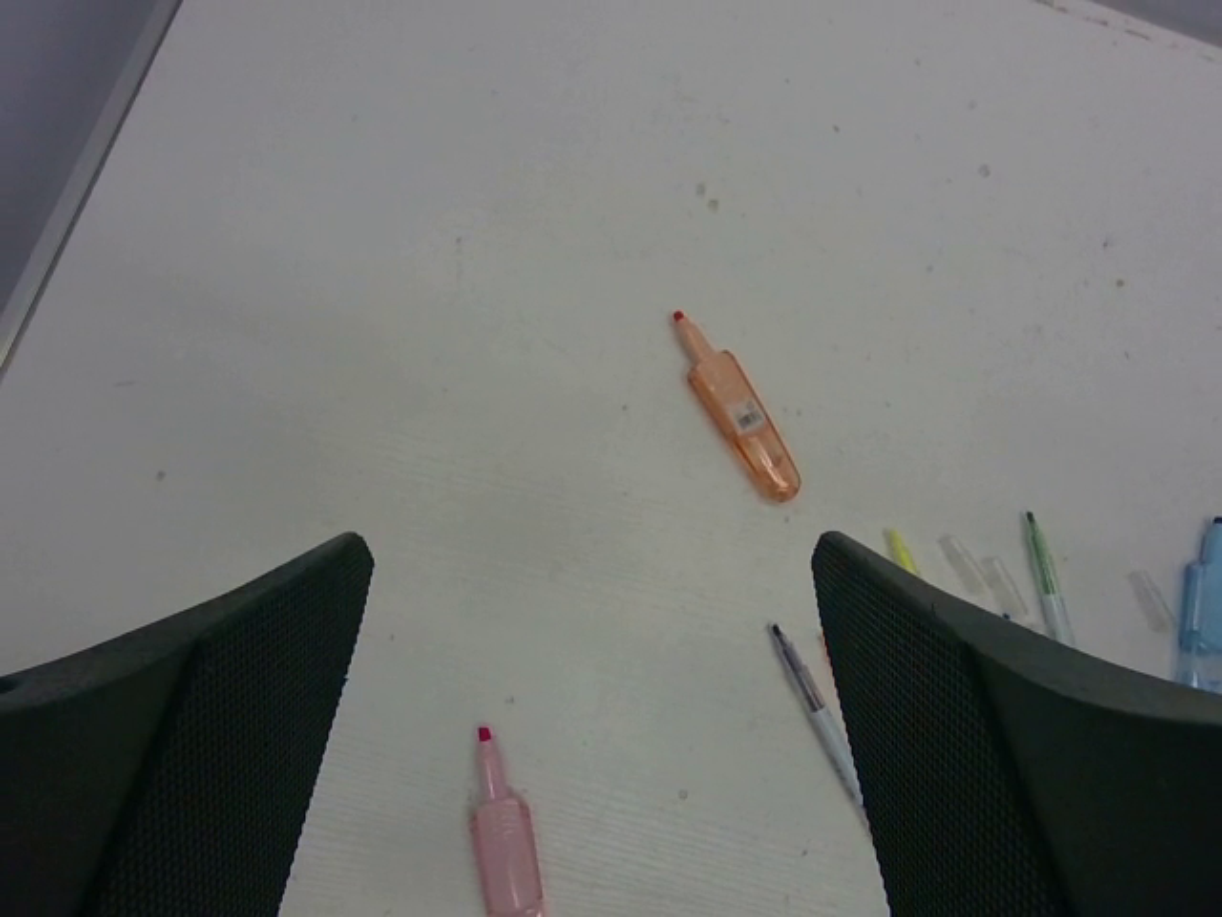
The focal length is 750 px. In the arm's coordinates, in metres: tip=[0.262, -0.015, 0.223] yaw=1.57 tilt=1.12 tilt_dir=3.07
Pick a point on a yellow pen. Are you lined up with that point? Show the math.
Yellow pen: pixel (888, 533)
Spot straight below the gripper: (531, 636)
Offset right in the image: about 0.186 m
Offset up in the image: about 0.054 m
Image right, in the arm's axes = (cos(yaw), sin(yaw)) = (cos(1.57), sin(1.57)) = (0.001, 1.000)
Image up, in the arm's axes = (-sin(yaw), cos(yaw)) = (-1.000, 0.001)
Move = offset right * image right + offset up * image up = 0.186 * (0.001, 1.000) + 0.054 * (-1.000, 0.001) = (-0.054, 0.186) m
Target = tip + move = (0.262, -0.015) + (-0.054, 0.186) = (0.208, 0.171) m
Distance to move = sqrt((-0.054)^2 + 0.186^2) = 0.194 m
Lined up (within 0.02 m)? 0.194 >= 0.02, so no
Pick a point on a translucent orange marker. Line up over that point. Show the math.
Translucent orange marker: pixel (728, 396)
Spot straight below the gripper: (531, 636)
Offset right in the image: about 0.095 m
Offset up in the image: about 0.120 m
Image right, in the arm's axes = (cos(yaw), sin(yaw)) = (cos(1.57), sin(1.57)) = (0.001, 1.000)
Image up, in the arm's axes = (-sin(yaw), cos(yaw)) = (-1.000, 0.001)
Move = offset right * image right + offset up * image up = 0.095 * (0.001, 1.000) + 0.120 * (-1.000, 0.001) = (-0.120, 0.095) m
Target = tip + move = (0.262, -0.015) + (-0.120, 0.095) = (0.142, 0.080) m
Distance to move = sqrt((-0.120)^2 + 0.095^2) = 0.153 m
Already lined up (within 0.02 m)? 0.153 >= 0.02, so no
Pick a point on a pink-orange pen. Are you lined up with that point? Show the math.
Pink-orange pen: pixel (503, 831)
Spot straight below the gripper: (531, 636)
Offset right in the image: about -0.010 m
Offset up in the image: about -0.084 m
Image right, in the arm's axes = (cos(yaw), sin(yaw)) = (cos(1.57), sin(1.57)) = (0.001, 1.000)
Image up, in the arm's axes = (-sin(yaw), cos(yaw)) = (-1.000, 0.001)
Move = offset right * image right + offset up * image up = -0.010 * (0.001, 1.000) + (-0.084) * (-1.000, 0.001) = (0.084, -0.010) m
Target = tip + move = (0.262, -0.015) + (0.084, -0.010) = (0.346, -0.025) m
Distance to move = sqrt(0.084^2 + (-0.010)^2) = 0.085 m
Lined up (within 0.02 m)? 0.085 >= 0.02, so no
